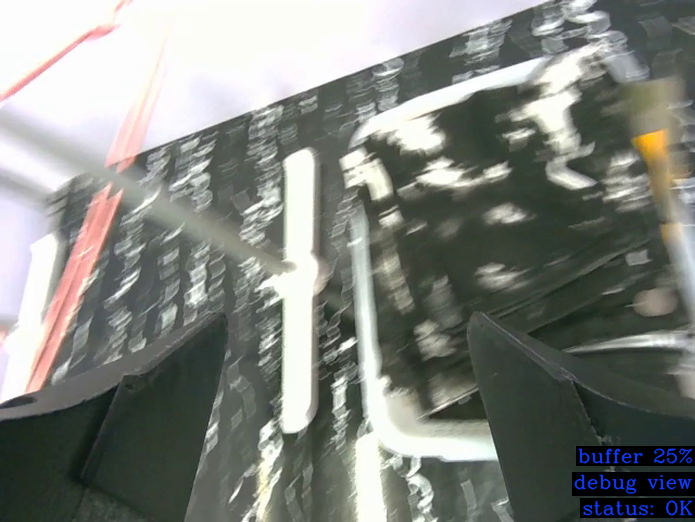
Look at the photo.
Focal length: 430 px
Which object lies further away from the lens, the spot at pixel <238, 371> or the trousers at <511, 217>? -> the spot at pixel <238, 371>
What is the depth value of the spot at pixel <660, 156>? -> 32.1 centimetres
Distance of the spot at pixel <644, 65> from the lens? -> 47.7 centimetres
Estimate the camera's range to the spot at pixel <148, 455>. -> 9.3 centimetres
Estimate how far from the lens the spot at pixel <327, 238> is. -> 57.9 centimetres
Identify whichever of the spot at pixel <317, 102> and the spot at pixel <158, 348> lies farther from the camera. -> the spot at pixel <317, 102>
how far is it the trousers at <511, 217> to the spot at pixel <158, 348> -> 30.8 centimetres
